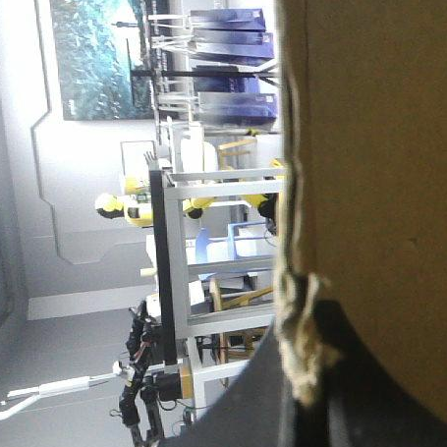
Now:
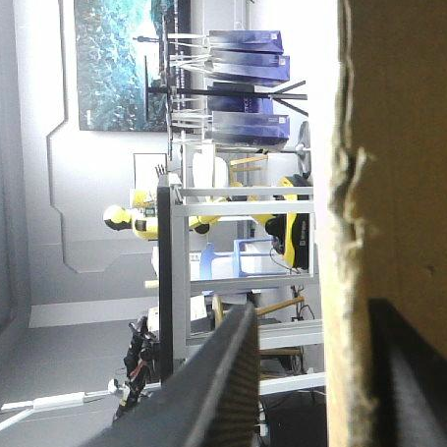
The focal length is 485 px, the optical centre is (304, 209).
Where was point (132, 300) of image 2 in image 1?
[129, 288]
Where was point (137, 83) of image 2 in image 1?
[118, 69]
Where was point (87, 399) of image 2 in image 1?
[93, 382]
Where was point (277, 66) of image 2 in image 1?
[261, 43]
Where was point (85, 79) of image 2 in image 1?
[66, 67]
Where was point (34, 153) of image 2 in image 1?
[20, 146]
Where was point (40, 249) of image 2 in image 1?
[33, 242]
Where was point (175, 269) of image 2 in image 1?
[172, 252]
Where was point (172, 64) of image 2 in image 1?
[154, 46]
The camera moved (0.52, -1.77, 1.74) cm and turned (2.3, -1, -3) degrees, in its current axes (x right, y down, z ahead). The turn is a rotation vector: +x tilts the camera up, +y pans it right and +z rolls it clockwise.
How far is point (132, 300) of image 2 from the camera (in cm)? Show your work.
Same point in image 1: (129, 288)
Lens distortion: small
Without the rotation = (129, 288) rotated by (-2.3, 1, 3) degrees = (133, 298)
Disparity in y = 298 - 300 = -2 px, too small to triangulate
Estimated depth ≈ 606.7 cm
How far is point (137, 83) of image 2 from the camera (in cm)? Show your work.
Same point in image 1: (118, 69)
Lens distortion: small
Without the rotation = (118, 69) rotated by (-2.3, 1, 3) degrees = (137, 82)
Disparity in y = 82 - 83 = -1 px, too small to triangulate
Estimated depth ≈ 557.0 cm
